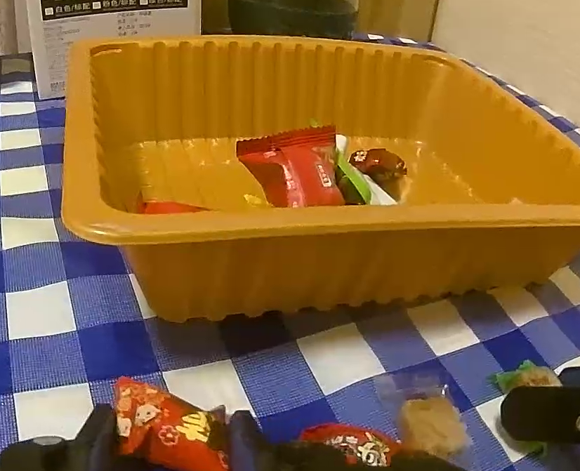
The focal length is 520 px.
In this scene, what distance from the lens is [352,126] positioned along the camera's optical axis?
36.8cm

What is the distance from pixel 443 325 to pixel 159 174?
0.174m

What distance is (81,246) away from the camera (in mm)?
231

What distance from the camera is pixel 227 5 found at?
0.490 m

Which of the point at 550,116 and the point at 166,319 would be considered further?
the point at 550,116

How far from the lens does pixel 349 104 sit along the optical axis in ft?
1.182

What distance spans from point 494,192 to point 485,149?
0.030m

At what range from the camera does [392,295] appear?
0.747 feet

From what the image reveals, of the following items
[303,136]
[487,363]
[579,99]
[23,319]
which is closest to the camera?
[23,319]

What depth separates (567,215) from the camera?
0.201 meters

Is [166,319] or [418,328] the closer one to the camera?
[166,319]

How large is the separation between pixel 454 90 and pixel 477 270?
180 millimetres

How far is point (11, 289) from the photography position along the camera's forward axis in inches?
7.83

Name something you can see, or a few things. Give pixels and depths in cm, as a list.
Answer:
- red candy [172, 436]: 14.0 cm

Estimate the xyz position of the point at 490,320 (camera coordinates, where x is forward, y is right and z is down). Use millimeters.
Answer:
(238, 98, 38)

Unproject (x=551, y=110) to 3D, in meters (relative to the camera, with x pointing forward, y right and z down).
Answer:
(0.564, 0.321, -0.154)

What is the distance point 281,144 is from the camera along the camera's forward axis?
0.819 feet

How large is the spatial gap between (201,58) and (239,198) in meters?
0.099
